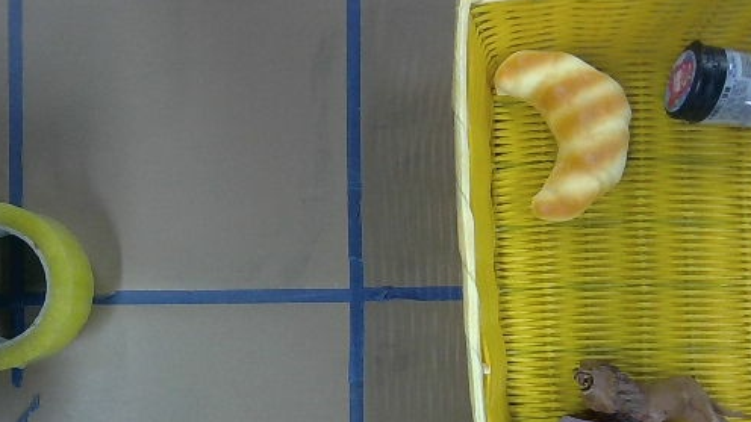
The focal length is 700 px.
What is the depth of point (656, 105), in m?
0.48
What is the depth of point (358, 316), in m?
0.50
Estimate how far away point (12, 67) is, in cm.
50.0
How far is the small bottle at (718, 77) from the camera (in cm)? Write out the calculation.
Actual span ≈ 4.6 cm
Edge pixels: (714, 123), (721, 48)
Apparent span = √((721 − 714)² + (123 − 48)²) = 75 px
Distance = focal length × actual span / apparent span = 700 × 4.6 / 75 = 42.9 cm
